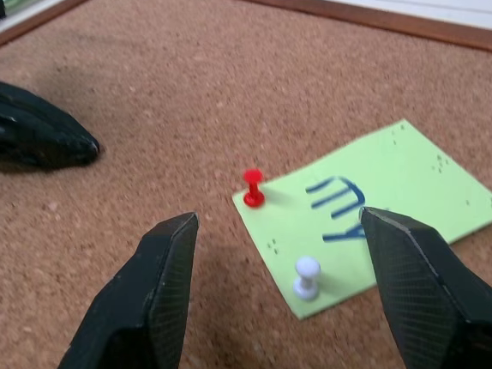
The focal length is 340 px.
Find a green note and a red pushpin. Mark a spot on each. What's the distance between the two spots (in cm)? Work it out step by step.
Green note: at (375, 202), depth ≈ 11.8 cm
Red pushpin: at (252, 187), depth ≈ 11.8 cm
Difference in the image plane ≈ 4.3 cm
Depth difference = 11.8 − 11.8 = 0.0 cm
Total distance = √(difference in the image plane² + depth difference²) = √(4.3² + 0.0²) = 4.3 cm
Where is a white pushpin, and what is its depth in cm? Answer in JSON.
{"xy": [308, 276], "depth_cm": 9.3}
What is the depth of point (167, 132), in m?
0.156
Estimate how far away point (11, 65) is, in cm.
21.4
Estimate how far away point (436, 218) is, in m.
0.111
